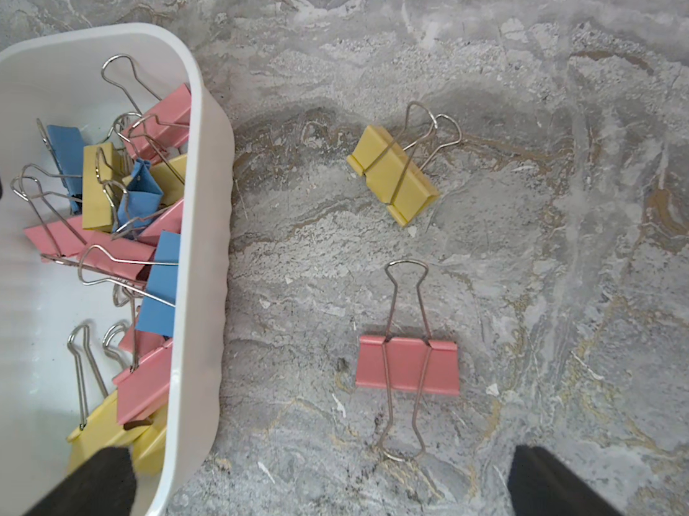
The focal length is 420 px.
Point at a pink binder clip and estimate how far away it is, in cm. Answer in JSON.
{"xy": [412, 364], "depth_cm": 21.3}
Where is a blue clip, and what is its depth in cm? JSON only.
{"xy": [156, 318], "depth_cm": 21.8}
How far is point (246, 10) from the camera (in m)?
0.286
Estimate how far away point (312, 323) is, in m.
0.242
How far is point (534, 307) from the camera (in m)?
0.215
